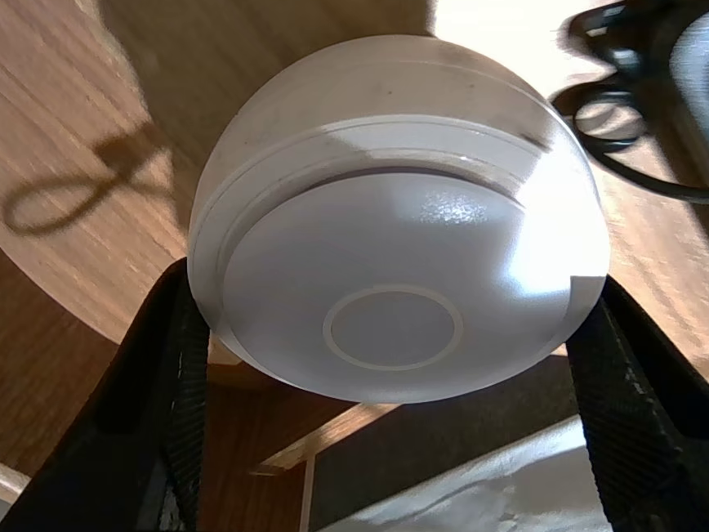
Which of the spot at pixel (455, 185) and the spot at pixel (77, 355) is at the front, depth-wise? spot at pixel (455, 185)
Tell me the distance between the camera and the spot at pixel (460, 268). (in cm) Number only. 8.2
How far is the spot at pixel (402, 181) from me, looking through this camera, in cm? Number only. 7.4
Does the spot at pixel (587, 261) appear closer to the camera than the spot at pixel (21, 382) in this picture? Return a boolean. True
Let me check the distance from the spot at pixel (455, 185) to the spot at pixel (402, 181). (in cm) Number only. 0.7
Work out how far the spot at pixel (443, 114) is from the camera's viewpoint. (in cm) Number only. 7.4
